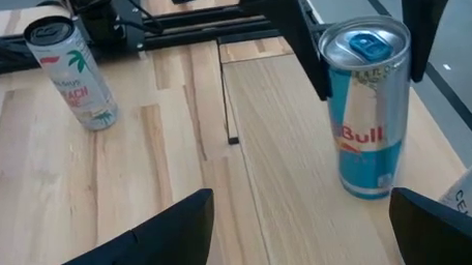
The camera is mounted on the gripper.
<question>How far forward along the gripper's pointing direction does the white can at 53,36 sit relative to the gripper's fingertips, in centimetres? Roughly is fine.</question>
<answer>Approx. 30 cm.</answer>
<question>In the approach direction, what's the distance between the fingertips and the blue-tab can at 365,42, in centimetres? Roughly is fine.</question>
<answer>11 cm forward.</answer>
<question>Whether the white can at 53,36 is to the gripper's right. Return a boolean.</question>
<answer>False</answer>
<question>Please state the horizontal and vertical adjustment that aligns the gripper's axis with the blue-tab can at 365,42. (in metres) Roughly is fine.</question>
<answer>The gripper should go 0.04 m right and 0.04 m up.</answer>
